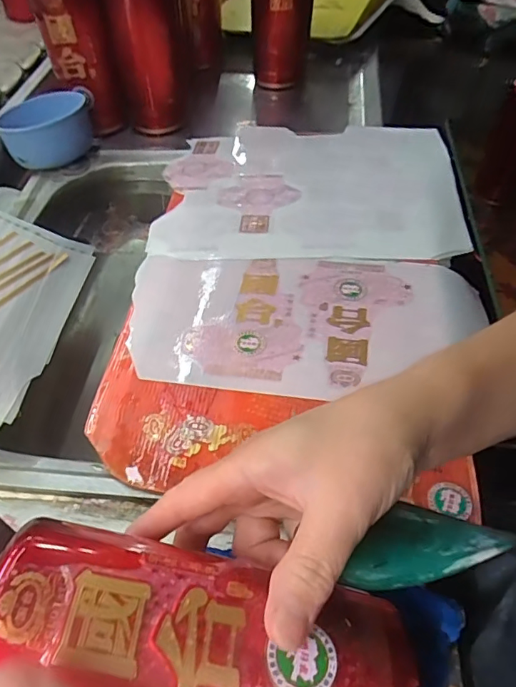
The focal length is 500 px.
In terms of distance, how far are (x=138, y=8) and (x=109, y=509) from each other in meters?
0.511

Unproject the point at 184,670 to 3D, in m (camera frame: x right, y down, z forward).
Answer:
(-0.026, 0.115, 0.163)

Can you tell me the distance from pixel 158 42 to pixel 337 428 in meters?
0.542

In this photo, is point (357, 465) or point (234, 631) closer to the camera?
point (234, 631)

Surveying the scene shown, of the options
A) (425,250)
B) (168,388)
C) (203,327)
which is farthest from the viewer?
(425,250)

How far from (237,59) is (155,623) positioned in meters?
0.764

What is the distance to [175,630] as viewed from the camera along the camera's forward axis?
170 millimetres

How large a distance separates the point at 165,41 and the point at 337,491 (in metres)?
0.574

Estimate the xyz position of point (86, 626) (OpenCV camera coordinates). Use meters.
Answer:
(-0.060, 0.099, 0.163)

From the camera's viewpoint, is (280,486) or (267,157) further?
(267,157)

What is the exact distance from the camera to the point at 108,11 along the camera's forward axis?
1.820 ft

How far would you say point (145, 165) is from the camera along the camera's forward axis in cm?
62.2

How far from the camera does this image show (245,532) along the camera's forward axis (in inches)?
9.74

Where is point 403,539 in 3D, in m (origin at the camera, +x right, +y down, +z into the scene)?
(0.058, 0.080, 0.200)

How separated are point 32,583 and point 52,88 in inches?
23.52

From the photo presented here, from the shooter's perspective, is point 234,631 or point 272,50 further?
point 272,50

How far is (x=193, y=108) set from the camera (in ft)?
2.215

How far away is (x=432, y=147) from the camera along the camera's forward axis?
60.2 centimetres

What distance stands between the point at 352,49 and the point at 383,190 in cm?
30.7

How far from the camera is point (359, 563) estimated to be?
0.190 meters

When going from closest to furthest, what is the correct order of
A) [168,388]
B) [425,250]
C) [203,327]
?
[168,388]
[203,327]
[425,250]

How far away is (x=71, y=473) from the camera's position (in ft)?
1.123

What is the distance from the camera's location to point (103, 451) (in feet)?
1.138
